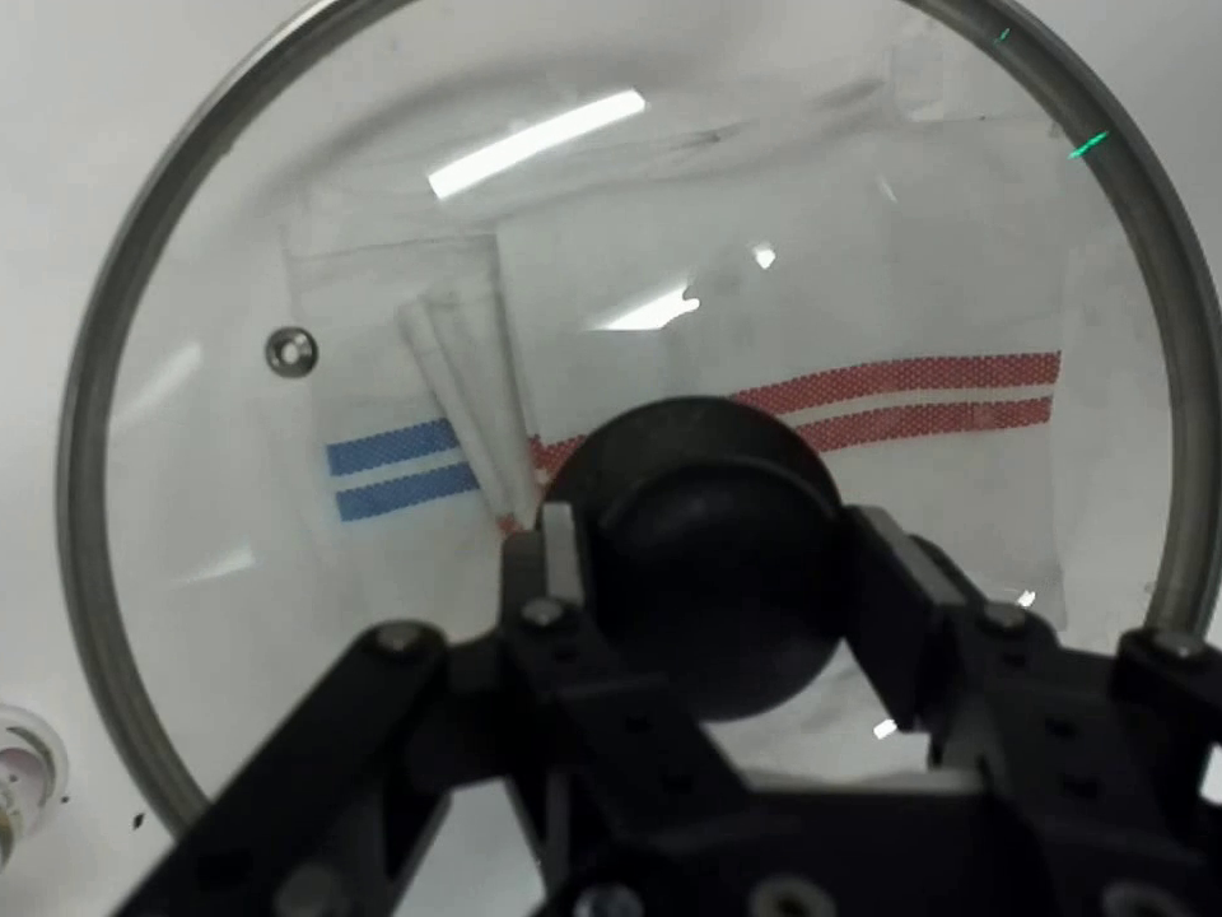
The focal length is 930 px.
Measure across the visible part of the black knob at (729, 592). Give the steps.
Actual span ≈ 6.0 cm
Edges: (660, 401), (771, 707)
Span in pixels = √((771 - 660)² + (707 - 401)²) = 326 px
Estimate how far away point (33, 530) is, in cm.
31.0
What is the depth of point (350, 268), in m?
0.291
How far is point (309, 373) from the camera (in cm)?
30.0
